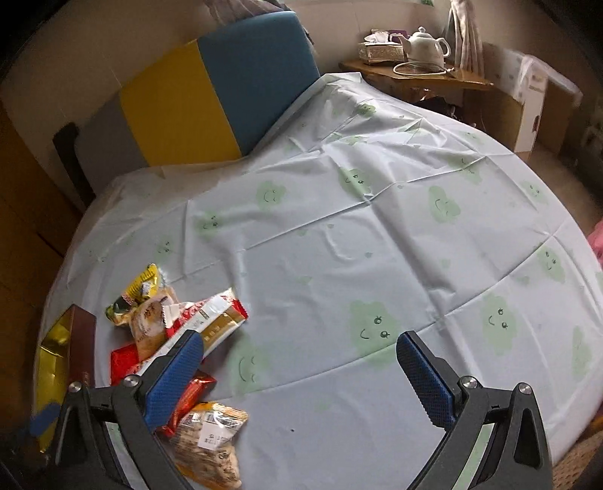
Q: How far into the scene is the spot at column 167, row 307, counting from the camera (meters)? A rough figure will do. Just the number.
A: 0.23
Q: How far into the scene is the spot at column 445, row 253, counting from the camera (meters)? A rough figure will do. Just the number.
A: 0.21
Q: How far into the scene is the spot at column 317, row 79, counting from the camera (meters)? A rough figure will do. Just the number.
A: 0.64
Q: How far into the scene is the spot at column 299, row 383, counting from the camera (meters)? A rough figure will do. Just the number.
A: 0.18
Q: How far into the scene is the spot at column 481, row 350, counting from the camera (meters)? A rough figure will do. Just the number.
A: 0.15
